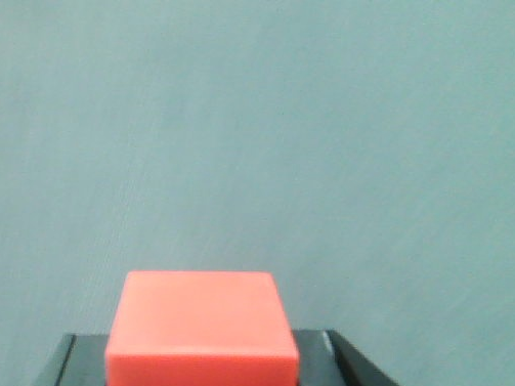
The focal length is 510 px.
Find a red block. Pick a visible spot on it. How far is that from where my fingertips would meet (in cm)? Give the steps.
Where the fingertips would meet: at (193, 354), depth ≈ 12.0 cm
Red block: at (201, 357), depth ≈ 8.7 cm
Forward = object depth − fingertip depth = 8.7 − 12.0 = -3.3 cm
Right of the fingertips ≈ 0.1 cm
Down from the fingertips ≈ -0.8 cm
Total distance = √(forward² + right² + down²) = √((-3.3)² + 0.1² + (-0.8)²) = 3.4 cm
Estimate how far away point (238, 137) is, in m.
0.383
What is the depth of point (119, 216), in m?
0.339
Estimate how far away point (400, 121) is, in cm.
38.4
